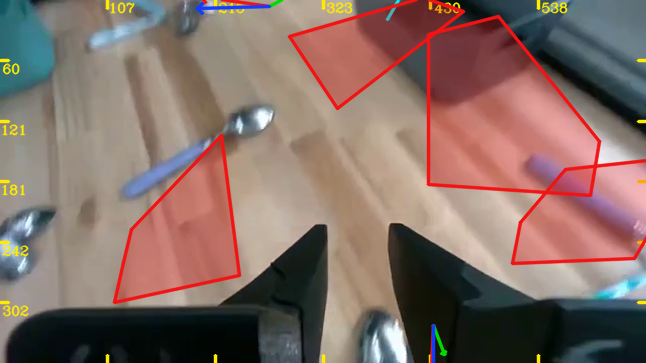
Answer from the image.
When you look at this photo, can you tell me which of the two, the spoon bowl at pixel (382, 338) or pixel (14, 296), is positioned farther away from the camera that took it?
pixel (14, 296)
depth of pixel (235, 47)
0.412 metres
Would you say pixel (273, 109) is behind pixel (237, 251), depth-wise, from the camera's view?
yes
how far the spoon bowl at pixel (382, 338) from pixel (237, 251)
0.133 metres
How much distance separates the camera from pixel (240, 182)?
0.309 metres
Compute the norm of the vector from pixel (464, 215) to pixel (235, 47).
0.334 metres
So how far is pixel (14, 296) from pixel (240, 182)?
0.208 metres
